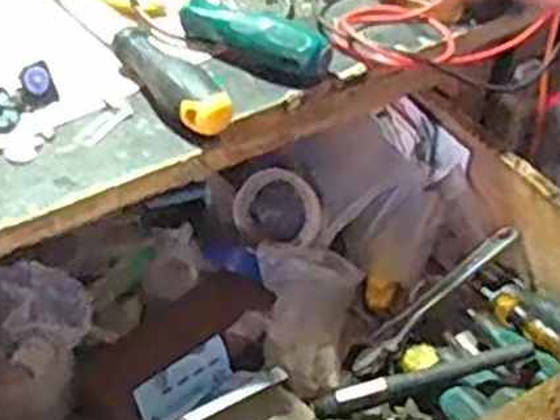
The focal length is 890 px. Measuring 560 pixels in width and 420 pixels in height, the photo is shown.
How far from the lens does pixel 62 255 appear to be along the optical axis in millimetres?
580

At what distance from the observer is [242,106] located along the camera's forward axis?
514mm

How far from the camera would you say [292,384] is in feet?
1.88

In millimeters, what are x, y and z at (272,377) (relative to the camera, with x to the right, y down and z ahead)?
(-5, 97, 522)

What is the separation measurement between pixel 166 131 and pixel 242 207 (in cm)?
16.3

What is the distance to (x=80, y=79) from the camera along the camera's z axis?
0.51 meters

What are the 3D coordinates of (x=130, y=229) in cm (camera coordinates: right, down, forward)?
(-10.1, 1.3, 59.6)

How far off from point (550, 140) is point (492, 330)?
0.21 meters

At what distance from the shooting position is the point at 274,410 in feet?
1.73

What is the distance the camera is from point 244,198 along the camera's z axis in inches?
24.81

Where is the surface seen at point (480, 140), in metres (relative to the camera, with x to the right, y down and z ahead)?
(0.134, -0.047, 0.619)

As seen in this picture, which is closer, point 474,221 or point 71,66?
point 71,66

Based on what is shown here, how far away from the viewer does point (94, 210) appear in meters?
0.45

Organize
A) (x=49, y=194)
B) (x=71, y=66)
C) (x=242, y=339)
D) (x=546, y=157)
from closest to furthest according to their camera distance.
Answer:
(x=49, y=194), (x=71, y=66), (x=242, y=339), (x=546, y=157)

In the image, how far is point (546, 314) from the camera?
1.912 ft

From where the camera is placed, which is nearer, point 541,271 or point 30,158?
point 30,158

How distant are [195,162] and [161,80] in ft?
0.17

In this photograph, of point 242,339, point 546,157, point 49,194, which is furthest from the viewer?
point 546,157

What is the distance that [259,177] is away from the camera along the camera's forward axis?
621mm

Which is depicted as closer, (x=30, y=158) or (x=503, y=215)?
(x=30, y=158)

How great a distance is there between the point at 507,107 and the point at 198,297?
0.28 m

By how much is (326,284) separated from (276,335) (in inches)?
1.83

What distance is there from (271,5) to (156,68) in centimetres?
13.0
